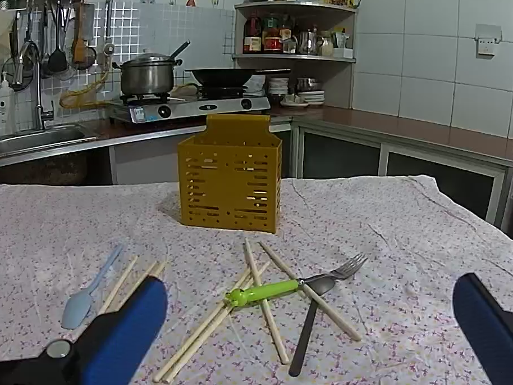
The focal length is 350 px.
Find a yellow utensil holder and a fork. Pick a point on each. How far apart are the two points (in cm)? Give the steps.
Yellow utensil holder: at (230, 167), depth: about 49.4 cm
Fork: at (237, 298), depth: about 33.0 cm
Offset across the image: about 14.2 cm
Depth offset = 49.4 - 33.0 = 16.4 cm
Straight-line distance = sqrt(offset across the image^2 + depth offset^2) = sqrt(14.2^2 + 16.4^2) = 21.7 cm
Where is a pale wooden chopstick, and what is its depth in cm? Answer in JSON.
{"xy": [131, 266], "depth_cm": 38.8}
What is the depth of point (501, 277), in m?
0.389
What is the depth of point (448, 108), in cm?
173.4
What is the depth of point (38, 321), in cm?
25.7
